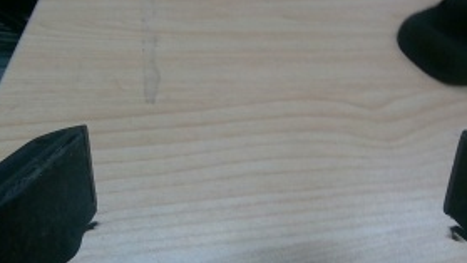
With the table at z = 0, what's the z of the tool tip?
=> ~4.2 cm
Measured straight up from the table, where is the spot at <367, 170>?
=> ~0.0 cm
